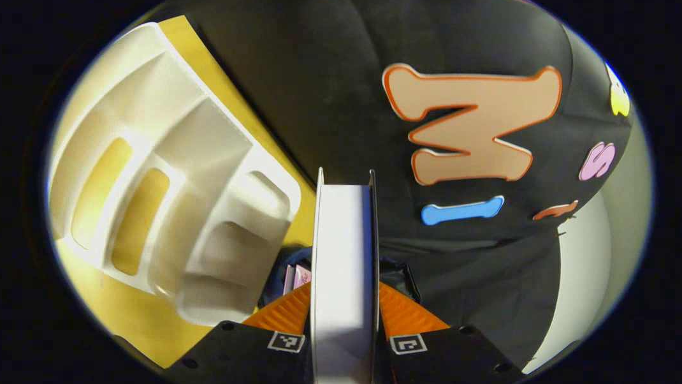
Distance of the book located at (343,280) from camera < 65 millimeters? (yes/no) no
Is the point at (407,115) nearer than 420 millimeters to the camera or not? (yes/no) yes
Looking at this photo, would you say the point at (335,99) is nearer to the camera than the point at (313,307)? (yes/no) no
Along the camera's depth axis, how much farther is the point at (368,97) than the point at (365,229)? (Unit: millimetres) 163
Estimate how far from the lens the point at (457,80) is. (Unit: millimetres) 210
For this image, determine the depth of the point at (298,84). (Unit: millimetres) 285
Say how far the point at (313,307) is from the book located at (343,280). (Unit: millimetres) 23
